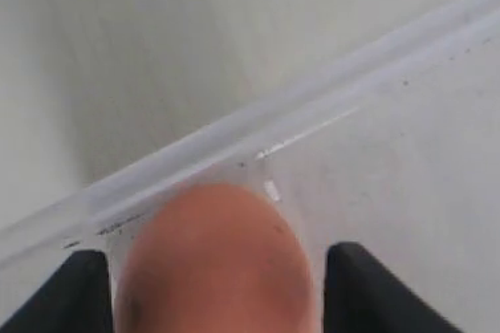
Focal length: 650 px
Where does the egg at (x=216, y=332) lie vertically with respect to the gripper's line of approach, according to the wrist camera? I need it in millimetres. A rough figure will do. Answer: down by 1
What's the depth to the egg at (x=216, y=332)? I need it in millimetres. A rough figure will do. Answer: 113
